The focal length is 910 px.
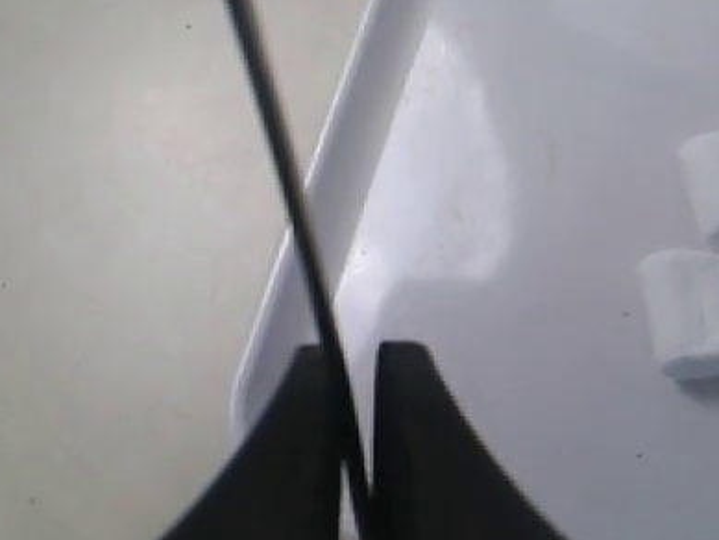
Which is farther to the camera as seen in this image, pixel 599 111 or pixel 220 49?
pixel 220 49

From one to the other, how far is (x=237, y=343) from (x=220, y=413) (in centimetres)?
1.8

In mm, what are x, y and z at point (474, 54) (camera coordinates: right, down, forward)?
(31, -58, 241)

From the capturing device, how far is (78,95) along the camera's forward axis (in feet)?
0.940

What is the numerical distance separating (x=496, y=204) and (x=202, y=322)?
0.086m

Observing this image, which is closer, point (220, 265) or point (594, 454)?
point (594, 454)

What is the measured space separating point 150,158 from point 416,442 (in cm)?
19.5

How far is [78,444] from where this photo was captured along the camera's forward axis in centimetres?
25.7

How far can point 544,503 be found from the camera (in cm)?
21.0

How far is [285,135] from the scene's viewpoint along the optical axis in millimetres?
256

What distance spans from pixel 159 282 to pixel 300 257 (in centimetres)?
4.4

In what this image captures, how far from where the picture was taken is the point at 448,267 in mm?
231

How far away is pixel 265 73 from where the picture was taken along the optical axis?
0.862 ft

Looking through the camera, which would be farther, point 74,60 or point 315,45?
point 74,60

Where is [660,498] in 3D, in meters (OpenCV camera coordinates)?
(0.064, 0.048, 0.201)

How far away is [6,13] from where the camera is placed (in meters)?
0.306

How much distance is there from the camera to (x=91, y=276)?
26.8 centimetres

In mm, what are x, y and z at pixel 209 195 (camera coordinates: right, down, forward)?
(-43, -21, 260)

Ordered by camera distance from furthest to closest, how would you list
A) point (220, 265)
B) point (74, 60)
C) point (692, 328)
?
1. point (74, 60)
2. point (220, 265)
3. point (692, 328)

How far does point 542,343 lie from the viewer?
21.8 cm

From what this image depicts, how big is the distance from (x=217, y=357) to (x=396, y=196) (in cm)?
6.4

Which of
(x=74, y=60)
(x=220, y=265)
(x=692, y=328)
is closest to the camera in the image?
(x=692, y=328)

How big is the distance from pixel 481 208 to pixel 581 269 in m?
0.029
